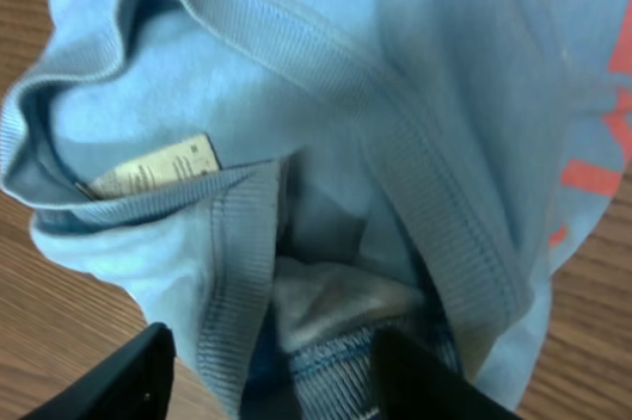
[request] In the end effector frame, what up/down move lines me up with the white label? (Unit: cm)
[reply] 2.1 up
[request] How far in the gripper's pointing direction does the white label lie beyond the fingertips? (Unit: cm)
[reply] 6.7
